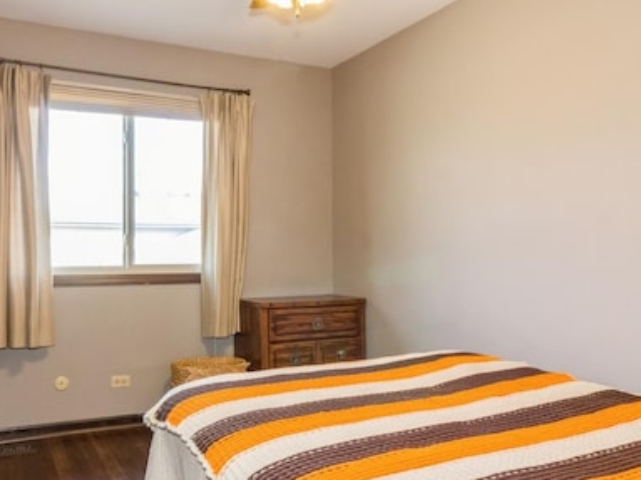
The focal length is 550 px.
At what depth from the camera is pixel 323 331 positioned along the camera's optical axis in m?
3.78

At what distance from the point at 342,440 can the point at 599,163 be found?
6.20 feet

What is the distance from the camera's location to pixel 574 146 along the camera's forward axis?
2716mm

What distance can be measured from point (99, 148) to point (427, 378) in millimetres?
2615

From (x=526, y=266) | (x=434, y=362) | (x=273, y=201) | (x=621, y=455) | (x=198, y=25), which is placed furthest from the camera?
(x=273, y=201)

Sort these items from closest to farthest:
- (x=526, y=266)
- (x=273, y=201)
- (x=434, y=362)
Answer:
1. (x=434, y=362)
2. (x=526, y=266)
3. (x=273, y=201)

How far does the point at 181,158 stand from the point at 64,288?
1.22m

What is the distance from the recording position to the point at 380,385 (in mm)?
1899

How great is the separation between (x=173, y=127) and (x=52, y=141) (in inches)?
32.3

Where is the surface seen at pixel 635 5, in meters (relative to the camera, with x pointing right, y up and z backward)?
(1.26, 0.94, -2.52)

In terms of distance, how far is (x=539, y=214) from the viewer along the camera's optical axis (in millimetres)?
2860

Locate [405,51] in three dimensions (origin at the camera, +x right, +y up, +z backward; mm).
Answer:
(515, 1186, -3683)

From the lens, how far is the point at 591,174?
2.65 meters

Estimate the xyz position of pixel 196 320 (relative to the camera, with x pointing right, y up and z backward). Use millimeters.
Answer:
(-868, -560, -3730)

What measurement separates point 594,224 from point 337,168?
205 centimetres

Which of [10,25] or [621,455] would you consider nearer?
[621,455]

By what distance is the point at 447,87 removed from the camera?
3376 mm

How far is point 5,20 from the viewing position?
315cm

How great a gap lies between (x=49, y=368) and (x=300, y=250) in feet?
6.48

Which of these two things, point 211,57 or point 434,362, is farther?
point 211,57

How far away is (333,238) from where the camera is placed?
433 centimetres

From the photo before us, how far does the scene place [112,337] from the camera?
11.2 feet

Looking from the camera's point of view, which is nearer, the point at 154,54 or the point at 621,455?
the point at 621,455
